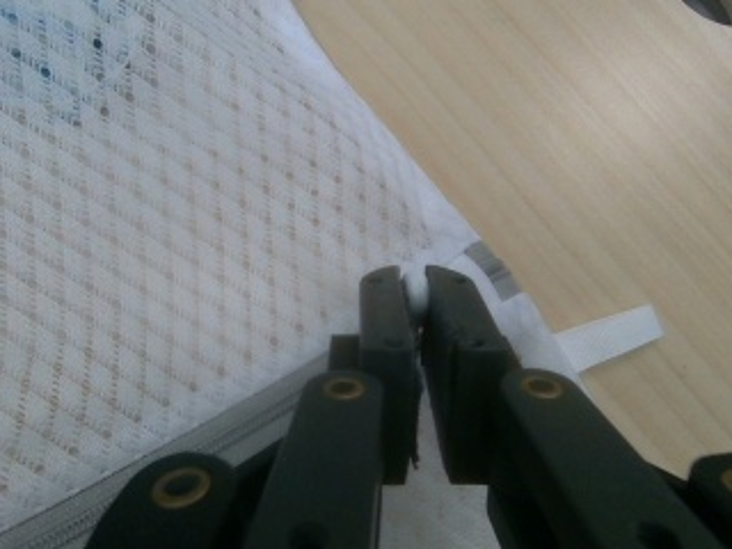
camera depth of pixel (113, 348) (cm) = 12.2
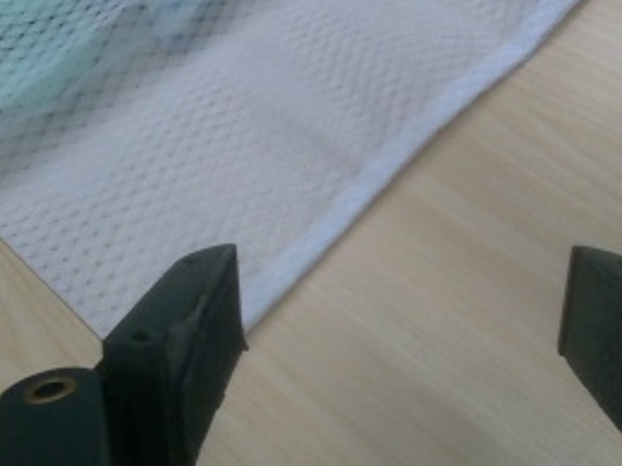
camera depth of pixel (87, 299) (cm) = 18.1
